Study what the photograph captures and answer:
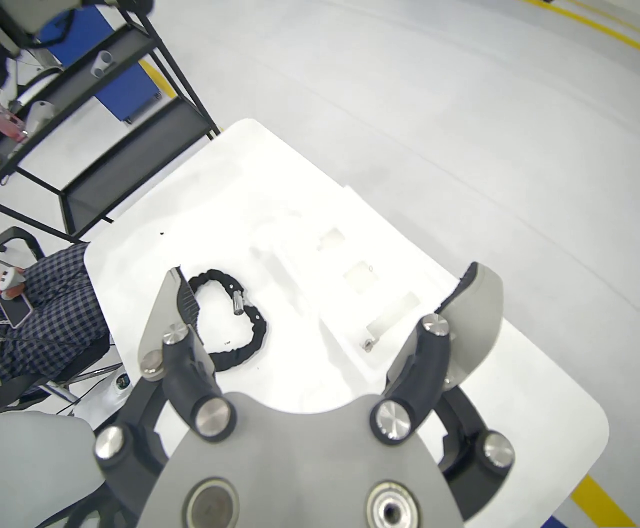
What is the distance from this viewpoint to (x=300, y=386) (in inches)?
15.96

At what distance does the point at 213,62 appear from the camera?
203.7 centimetres

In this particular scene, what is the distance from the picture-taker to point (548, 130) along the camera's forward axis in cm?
115.7

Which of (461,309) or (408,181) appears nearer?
(461,309)

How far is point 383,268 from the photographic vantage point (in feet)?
1.380

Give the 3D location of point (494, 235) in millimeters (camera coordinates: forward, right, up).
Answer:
(1024, 815, 85)

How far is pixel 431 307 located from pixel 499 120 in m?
1.463

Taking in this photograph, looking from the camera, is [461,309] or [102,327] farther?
[102,327]

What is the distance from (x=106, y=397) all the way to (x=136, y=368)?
434mm

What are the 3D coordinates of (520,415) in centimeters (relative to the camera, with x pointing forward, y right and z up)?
(32.8, 31.7, -24.3)

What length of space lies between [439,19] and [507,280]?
81.25 inches

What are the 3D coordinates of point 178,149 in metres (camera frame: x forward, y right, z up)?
(1.017, -0.577, 0.453)

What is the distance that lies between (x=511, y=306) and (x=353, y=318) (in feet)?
2.935

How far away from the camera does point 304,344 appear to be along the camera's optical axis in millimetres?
429

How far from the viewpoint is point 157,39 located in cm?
71.8

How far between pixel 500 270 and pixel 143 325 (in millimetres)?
1253

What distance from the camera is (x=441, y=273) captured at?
39.3 centimetres

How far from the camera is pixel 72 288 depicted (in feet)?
2.262

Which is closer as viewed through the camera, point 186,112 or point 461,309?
point 461,309

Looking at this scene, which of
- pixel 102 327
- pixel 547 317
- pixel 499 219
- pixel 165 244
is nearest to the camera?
pixel 165 244

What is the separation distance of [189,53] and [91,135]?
1.204 meters

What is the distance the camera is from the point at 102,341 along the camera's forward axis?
0.678 m

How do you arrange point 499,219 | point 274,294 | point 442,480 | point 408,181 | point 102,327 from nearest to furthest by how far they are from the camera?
1. point 442,480
2. point 274,294
3. point 102,327
4. point 499,219
5. point 408,181
